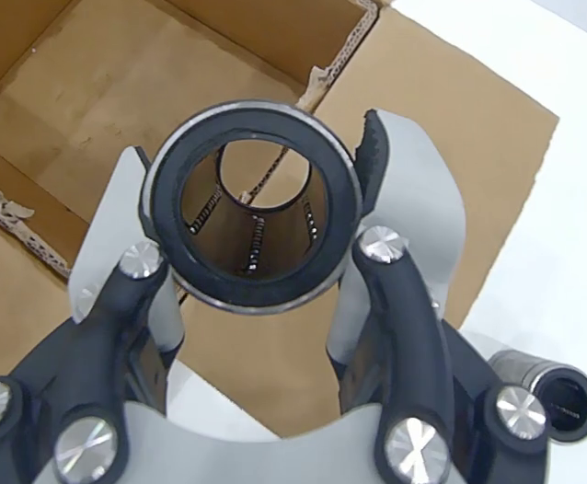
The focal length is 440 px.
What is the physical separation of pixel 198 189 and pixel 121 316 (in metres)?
0.039

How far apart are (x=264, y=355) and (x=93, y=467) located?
170 mm

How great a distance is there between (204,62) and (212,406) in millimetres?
302

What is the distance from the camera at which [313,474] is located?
2.54 inches

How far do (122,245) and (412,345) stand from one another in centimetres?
6.1

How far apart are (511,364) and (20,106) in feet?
1.554

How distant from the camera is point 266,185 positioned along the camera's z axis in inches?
8.94

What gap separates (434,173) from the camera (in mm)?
96

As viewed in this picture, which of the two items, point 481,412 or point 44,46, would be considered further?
point 44,46

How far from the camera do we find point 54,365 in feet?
0.271

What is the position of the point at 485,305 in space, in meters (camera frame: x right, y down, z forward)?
(0.160, 0.053, 0.394)

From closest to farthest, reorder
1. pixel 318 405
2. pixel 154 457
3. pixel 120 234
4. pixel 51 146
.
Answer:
pixel 154 457 < pixel 120 234 < pixel 318 405 < pixel 51 146

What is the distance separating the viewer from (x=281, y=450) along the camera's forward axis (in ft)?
0.218

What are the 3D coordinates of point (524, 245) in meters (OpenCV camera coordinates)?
(0.202, 0.003, 0.398)

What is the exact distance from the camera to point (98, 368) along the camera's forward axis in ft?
0.242

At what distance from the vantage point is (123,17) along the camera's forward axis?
39.3cm

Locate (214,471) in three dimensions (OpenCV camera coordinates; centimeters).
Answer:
(-1.1, 3.0, 6.4)

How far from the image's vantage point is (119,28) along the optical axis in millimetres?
392

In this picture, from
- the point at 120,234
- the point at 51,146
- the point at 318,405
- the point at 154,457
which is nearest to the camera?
the point at 154,457

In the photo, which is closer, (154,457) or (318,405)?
(154,457)

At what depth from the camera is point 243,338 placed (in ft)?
0.752

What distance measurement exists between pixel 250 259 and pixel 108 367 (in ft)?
0.137

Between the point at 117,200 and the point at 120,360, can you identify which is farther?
the point at 117,200
